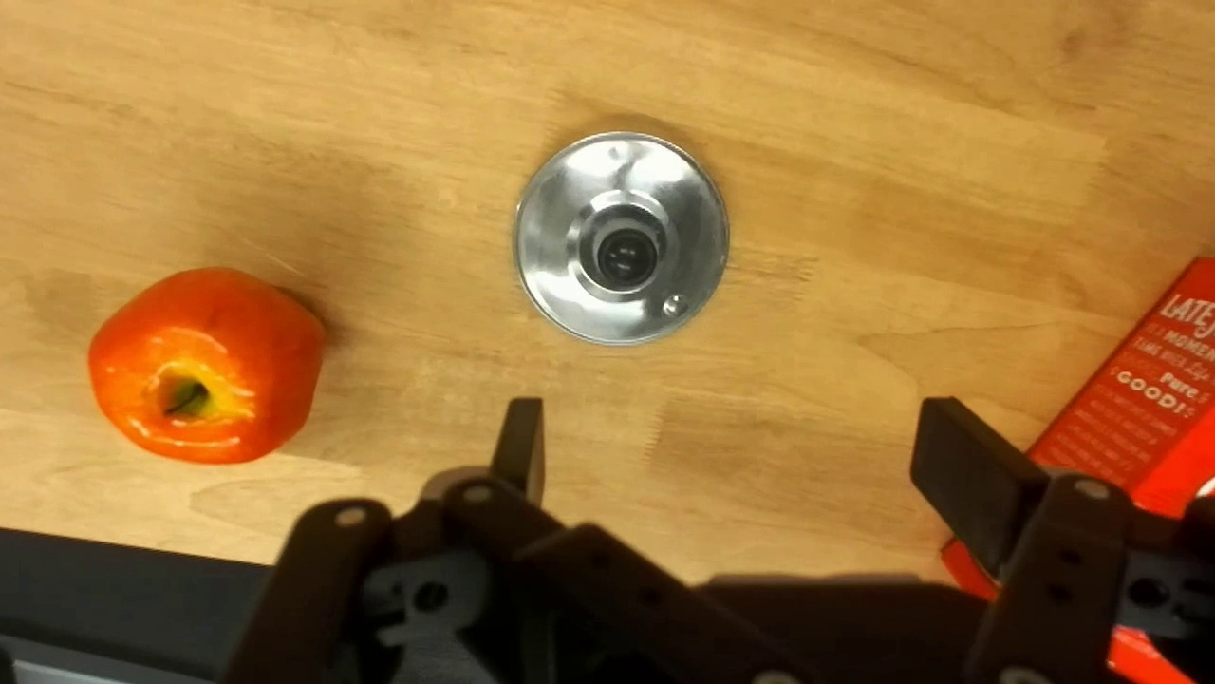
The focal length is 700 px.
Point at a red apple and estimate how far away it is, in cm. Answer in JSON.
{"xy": [208, 368], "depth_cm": 25.3}
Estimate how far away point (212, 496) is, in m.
0.367
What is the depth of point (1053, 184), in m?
0.318
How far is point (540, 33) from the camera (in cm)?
28.7
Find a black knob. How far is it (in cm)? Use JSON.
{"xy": [623, 237], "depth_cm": 30.5}
